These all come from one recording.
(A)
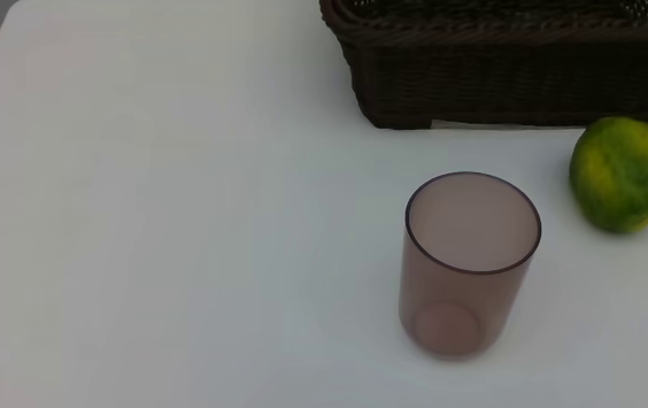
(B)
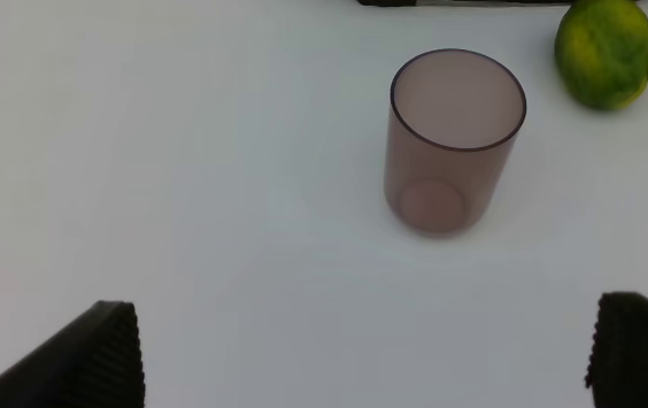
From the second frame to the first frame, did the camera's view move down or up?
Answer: up
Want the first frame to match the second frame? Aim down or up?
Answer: down
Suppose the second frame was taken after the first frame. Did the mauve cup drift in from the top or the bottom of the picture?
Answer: the bottom
